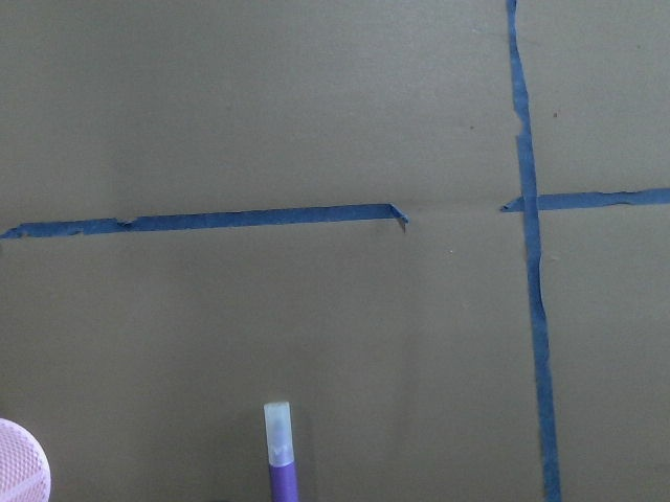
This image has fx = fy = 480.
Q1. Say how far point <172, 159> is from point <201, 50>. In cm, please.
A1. Roughly 7.7 cm

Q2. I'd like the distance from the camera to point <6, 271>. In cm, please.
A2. Roughly 31.8 cm

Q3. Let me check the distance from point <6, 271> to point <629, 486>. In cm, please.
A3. Roughly 42.1 cm

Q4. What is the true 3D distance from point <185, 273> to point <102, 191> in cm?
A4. Roughly 7.9 cm

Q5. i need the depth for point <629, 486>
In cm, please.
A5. Roughly 29.8 cm

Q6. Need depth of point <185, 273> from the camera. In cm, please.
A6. Roughly 31.5 cm

